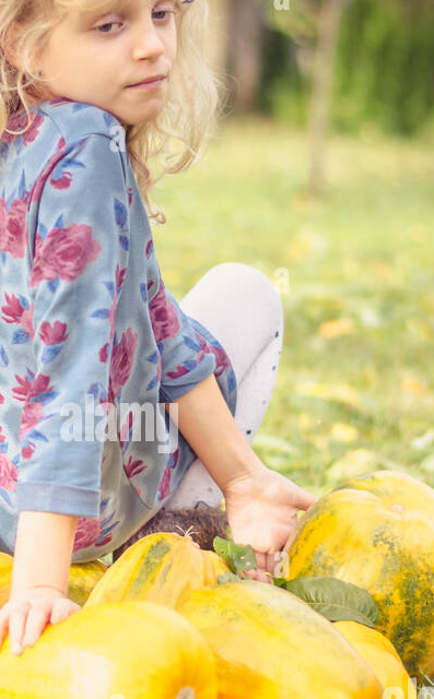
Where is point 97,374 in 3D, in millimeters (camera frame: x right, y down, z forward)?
(-226, 47, 2272)

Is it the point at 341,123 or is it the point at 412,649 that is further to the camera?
the point at 341,123

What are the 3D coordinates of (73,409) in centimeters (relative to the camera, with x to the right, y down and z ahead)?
(-27, 11, 225)

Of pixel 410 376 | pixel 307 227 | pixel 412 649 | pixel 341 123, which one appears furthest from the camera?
pixel 341 123

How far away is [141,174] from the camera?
282cm

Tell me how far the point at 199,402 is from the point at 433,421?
230 cm

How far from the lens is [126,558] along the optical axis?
241 centimetres

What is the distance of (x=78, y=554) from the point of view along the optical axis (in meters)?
2.69

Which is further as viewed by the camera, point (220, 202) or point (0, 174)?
point (220, 202)

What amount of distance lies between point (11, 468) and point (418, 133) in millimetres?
16542

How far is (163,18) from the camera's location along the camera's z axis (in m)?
2.53

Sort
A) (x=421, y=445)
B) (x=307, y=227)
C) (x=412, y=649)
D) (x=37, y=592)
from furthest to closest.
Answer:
(x=307, y=227) > (x=421, y=445) > (x=412, y=649) > (x=37, y=592)

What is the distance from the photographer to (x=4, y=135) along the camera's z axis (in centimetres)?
253

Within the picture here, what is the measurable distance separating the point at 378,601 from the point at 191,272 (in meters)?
4.82

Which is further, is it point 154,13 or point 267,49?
point 267,49

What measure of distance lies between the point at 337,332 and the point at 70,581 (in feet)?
12.2

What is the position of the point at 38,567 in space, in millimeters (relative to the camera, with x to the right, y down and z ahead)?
(-334, 408, 2212)

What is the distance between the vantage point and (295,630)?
2.24 m

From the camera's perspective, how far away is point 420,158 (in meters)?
16.3

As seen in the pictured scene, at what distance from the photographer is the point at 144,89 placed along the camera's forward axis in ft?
8.06

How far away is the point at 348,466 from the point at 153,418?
1.60m

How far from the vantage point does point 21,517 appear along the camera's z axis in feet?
7.39

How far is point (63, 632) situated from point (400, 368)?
12.2ft
